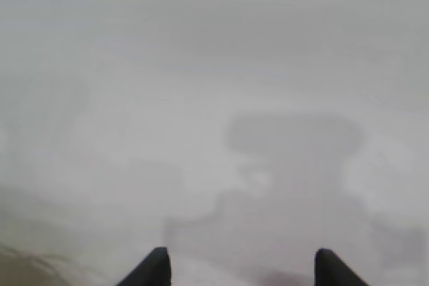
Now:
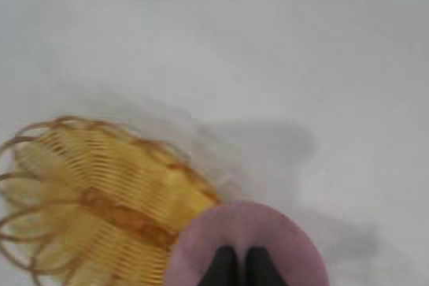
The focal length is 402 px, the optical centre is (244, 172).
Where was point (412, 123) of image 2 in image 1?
[218, 146]
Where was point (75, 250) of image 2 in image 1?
out of view
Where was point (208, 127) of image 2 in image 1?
[36, 220]
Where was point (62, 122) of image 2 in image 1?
out of view
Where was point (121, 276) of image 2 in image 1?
out of view
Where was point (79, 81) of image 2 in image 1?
out of view
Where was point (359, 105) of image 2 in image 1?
[164, 148]
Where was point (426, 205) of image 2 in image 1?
[258, 220]
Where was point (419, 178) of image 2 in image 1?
[243, 196]
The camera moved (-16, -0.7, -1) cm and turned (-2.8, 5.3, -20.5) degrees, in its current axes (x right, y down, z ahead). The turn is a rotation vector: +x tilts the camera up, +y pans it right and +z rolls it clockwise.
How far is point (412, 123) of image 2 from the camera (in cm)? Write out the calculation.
Match in image 1: (218, 146)
Lens distortion: small
With the camera's turn undone = (218, 146) rotated by (2.8, -5.3, 20.5) degrees = (195, 112)
Disparity in x = 195 - 412 = -217 px
Pixels from centre = 195 - 244 = -49 px
Depth = (focal length * move right - pixels from centre * move ahead) / disparity = (402 * (-16) - (-49) * (-1)) / (-217) = (-6432 - 49) / (-217) = -6481 / (-217) = 29.9 cm
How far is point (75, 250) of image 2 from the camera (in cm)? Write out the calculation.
Match in image 1: out of view, so can't triangulate
Estimated depth ≈ 30.4 cm
